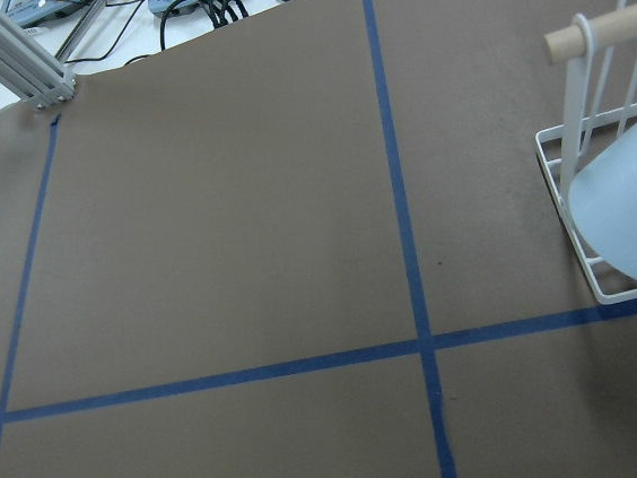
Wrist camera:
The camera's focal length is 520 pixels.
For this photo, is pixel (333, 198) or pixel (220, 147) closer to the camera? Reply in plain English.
Of the two, pixel (333, 198) and pixel (220, 147), the one nearest the camera is pixel (333, 198).
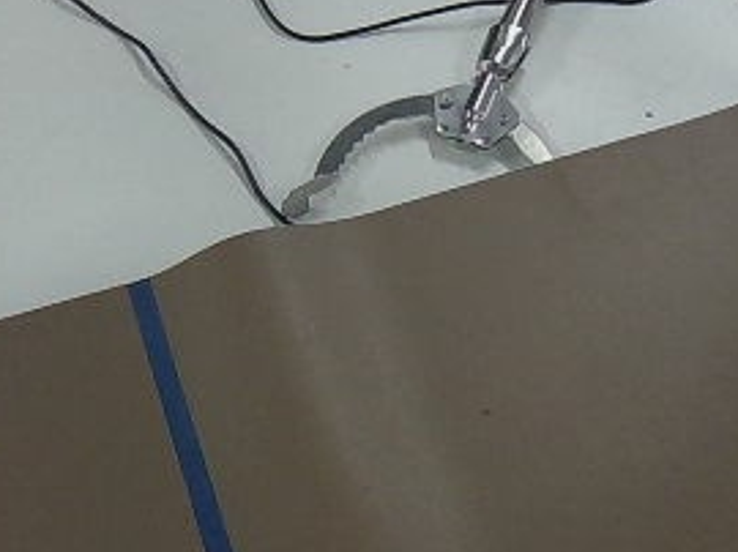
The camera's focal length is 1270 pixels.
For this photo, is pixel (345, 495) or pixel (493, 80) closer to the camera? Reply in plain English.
Of the two, pixel (345, 495) and pixel (493, 80), the one nearest the camera is pixel (345, 495).
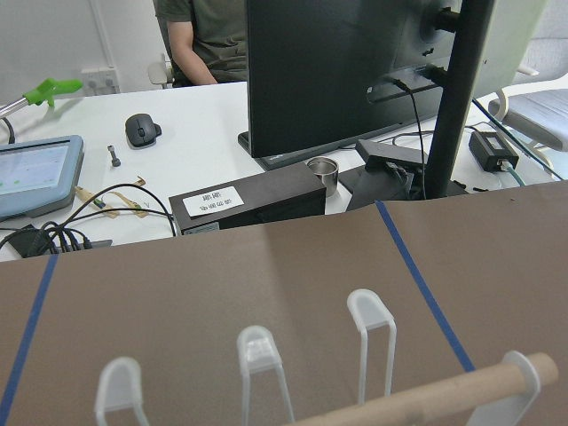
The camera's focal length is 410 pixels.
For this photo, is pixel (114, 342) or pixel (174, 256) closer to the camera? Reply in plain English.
Of the two, pixel (114, 342) and pixel (174, 256), the one nearest the camera is pixel (114, 342).
